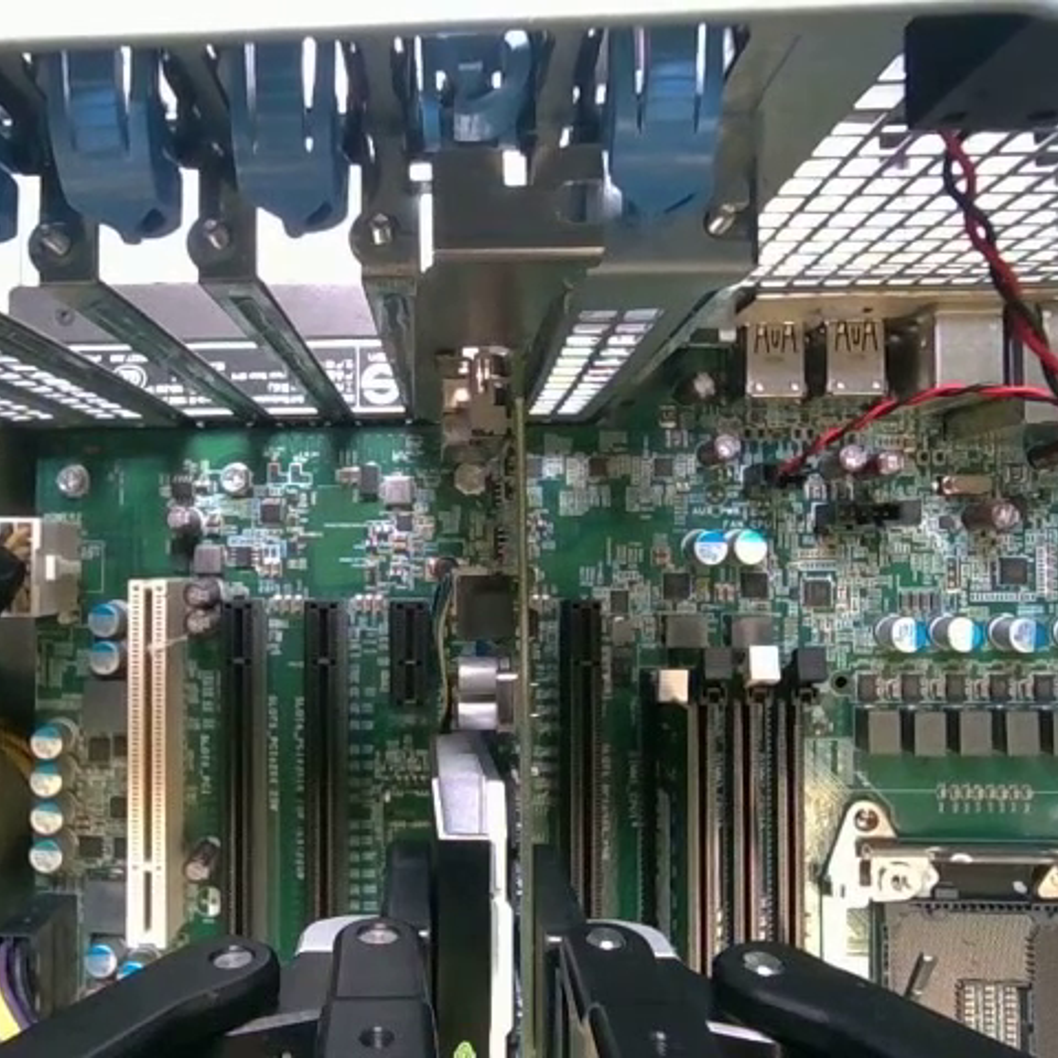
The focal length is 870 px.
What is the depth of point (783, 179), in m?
0.117
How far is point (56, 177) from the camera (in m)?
0.106
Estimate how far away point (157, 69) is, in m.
0.095
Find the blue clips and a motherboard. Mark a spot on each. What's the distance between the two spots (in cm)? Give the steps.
Blue clips: pixel (285, 122), depth ≈ 9.1 cm
Motherboard: pixel (342, 508), depth ≈ 21.5 cm
Gap in the image plane ≈ 3.6 cm
Depth gap = 21.5 − 9.1 = 12.4 cm
Total distance = √(gap in the image plane² + depth gap²) = √(3.6² + 12.4²) = 12.9 cm
